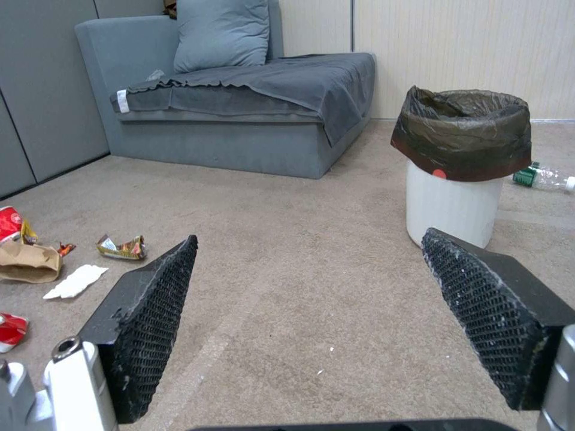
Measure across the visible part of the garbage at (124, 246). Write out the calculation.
Actual span ≈ 14.1 cm
Edge pixels: (97, 246), (145, 247)
Span in pixels = √((145 − 97)² + (247 − 246)²) = 48 px
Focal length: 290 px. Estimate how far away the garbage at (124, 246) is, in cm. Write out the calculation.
Distance from the camera = focal length × actual span ÷ span in pixels = 290 × 14.1 ÷ 48 = 85.2 cm
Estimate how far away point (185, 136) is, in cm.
142.2
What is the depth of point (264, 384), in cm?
51.0
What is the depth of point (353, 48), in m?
1.655
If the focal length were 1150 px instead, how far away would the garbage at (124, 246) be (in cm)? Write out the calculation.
Distance from the camera = focal length × actual span ÷ span in pixels = 1150 × 14.1 ÷ 48 = 337.8 cm
